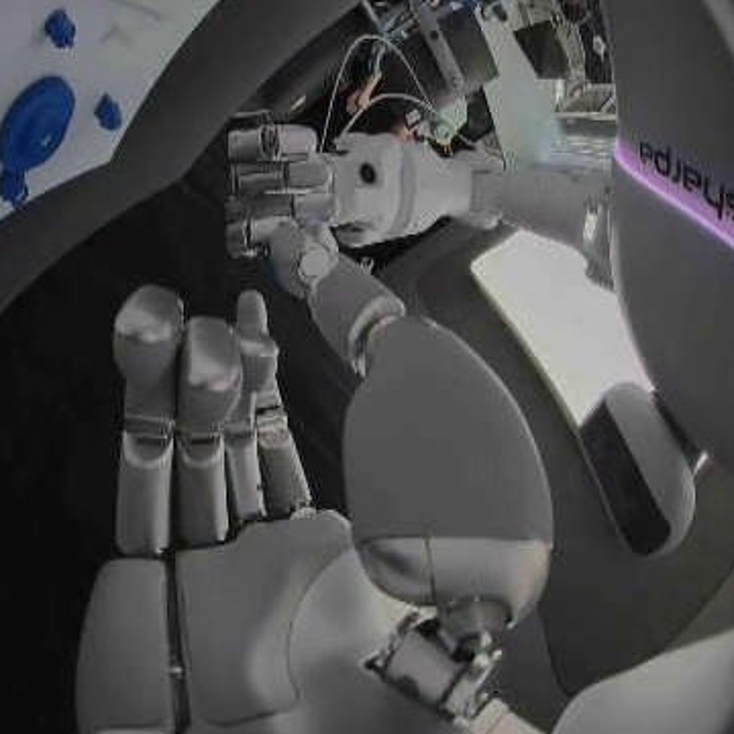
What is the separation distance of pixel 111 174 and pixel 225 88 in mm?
243

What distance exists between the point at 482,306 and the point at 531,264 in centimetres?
50.7

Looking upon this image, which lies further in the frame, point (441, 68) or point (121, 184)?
point (441, 68)

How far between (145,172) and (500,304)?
2084 millimetres

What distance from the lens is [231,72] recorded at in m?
0.301

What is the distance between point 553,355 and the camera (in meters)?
1.608

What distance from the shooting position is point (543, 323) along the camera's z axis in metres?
1.722

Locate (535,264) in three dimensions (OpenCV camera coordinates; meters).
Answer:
(1.348, -0.625, 1.934)

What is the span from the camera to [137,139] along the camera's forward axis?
0.226 meters

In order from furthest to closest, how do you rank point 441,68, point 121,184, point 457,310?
point 457,310
point 441,68
point 121,184

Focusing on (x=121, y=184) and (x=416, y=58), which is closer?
(x=121, y=184)

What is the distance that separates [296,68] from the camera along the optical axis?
110.7 centimetres

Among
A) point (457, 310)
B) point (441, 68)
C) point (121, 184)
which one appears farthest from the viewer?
point (457, 310)

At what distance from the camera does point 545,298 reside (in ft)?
5.845

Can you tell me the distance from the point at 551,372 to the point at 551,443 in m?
0.370

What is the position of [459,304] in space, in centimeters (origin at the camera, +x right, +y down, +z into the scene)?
(74.9, -39.0, 214.2)

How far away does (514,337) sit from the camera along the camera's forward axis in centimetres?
179.7

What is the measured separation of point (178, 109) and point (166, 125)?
30mm

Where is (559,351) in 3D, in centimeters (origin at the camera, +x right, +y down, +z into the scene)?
(127.2, -7.0, 159.7)

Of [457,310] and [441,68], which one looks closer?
[441,68]

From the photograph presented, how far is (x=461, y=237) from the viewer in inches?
96.20

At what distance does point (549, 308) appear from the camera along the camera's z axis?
1737 mm

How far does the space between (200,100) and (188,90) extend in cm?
7.4
